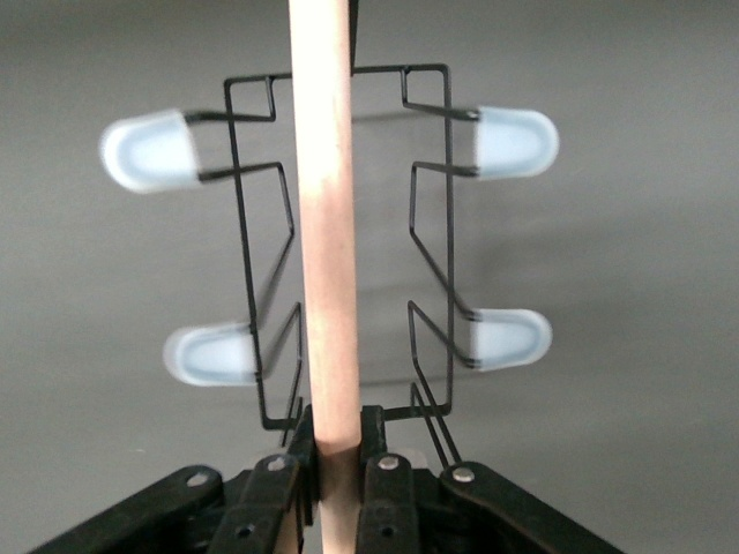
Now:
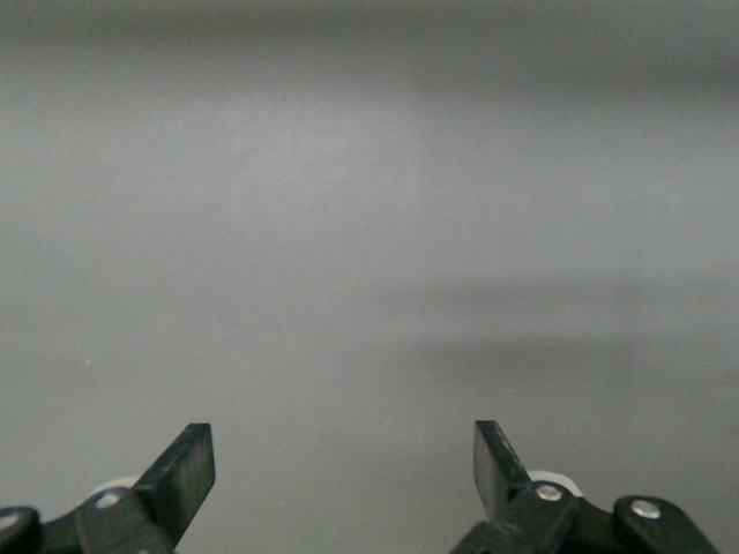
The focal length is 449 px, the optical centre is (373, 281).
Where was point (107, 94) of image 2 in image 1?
[109, 105]
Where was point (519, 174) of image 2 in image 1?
[688, 130]
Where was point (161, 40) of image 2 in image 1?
[169, 21]
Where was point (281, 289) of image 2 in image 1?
[371, 329]
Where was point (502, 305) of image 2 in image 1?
[674, 311]
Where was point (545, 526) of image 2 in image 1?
on the gripper
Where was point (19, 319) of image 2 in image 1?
[45, 408]
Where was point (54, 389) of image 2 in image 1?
[102, 487]
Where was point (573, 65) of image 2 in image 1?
out of view
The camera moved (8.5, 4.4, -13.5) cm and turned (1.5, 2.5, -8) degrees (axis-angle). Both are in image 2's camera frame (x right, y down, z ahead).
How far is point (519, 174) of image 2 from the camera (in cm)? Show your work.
Same point in image 1: (688, 130)
Lens distortion: small
Without the rotation = (688, 130) rotated by (-1.5, -2.5, 8) degrees = (674, 189)
Parallax in x = 674 - 519 = 155 px
Pixels from centre = 674 - 373 = 301 px
Depth = (focal length · move right - pixels from centre · move ahead) / parallax = (449 · 8.5 - 301 · (-13.5)) / 155 = (3816.5 - (-4063.5)) / 155 = 7880 / 155 = 50.8 cm
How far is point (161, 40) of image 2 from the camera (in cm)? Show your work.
Same point in image 1: (169, 21)
Lens distortion: small
Without the rotation = (169, 21) rotated by (-1.5, -2.5, 8) degrees = (186, 5)
Parallax in y = 5 - 40 = -35 px
Pixels from centre = 5 - 281 = -276 px
Depth = (focal length · move down - pixels from centre · move ahead) / parallax = (449 · 4.4 - (-276) · (-13.5)) / (-35) = (1975.6 - 3726) / (-35) = -1750.4 / (-35) = 50.0 cm
